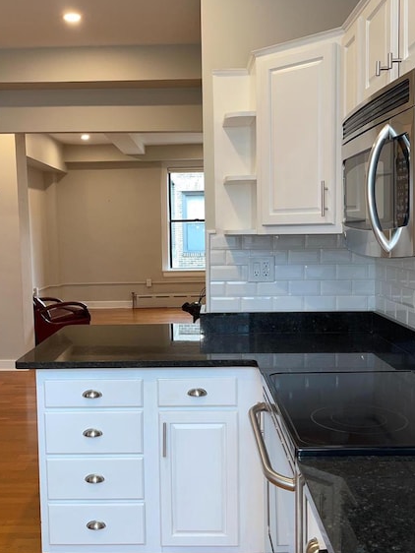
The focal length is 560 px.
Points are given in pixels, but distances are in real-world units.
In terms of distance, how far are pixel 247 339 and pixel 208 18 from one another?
4.93 ft

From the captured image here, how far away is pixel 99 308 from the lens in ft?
30.6

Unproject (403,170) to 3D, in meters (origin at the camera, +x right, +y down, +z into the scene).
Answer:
(0.49, -0.27, 1.43)

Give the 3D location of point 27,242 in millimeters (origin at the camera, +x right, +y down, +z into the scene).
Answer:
(-1759, -330, 5384)

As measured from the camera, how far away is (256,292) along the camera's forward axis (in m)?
2.67

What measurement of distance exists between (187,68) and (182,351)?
8.42ft

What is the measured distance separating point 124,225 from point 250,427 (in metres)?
7.50

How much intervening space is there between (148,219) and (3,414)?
5619mm

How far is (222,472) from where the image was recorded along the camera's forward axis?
2.15m

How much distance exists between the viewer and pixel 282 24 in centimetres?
263

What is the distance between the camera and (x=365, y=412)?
151 cm

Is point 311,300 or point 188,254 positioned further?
point 188,254

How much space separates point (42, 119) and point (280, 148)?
109 inches

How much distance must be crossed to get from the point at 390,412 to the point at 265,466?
39 cm

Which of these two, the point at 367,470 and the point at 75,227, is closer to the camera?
the point at 367,470

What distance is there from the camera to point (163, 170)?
920 cm

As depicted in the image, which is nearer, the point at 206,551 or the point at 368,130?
the point at 368,130

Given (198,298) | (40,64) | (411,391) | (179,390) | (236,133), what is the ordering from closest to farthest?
1. (411,391)
2. (179,390)
3. (236,133)
4. (40,64)
5. (198,298)

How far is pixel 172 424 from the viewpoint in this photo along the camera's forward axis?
2144 mm

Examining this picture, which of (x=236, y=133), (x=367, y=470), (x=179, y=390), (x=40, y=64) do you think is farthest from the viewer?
(x=40, y=64)

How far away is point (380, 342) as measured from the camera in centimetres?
239

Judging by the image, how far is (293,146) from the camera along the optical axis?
7.26 feet

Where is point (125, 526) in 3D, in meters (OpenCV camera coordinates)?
(-0.32, 0.99, 2.18)
